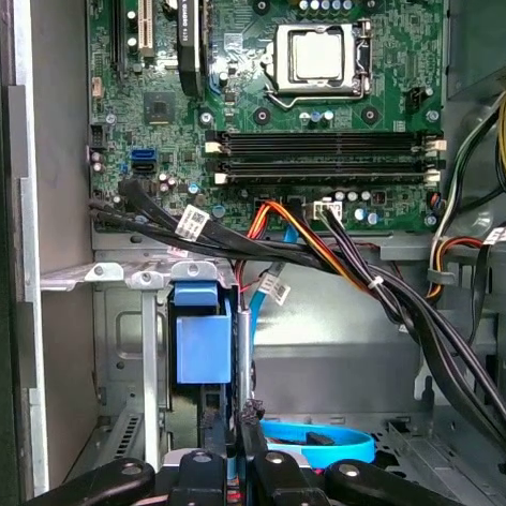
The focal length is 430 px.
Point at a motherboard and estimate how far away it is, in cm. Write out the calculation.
Position in the image: (237, 104)
Edges: (91, 115), (440, 115)
Size in the image = 440 - 91 = 349 px
Physical size ≈ 24.3 cm
Distance = focal length × physical size / size in the image = 430 × 24.3 / 349 = 29.9 cm
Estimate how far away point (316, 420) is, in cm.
32.2
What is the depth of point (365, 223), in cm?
29.9
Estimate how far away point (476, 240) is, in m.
0.265
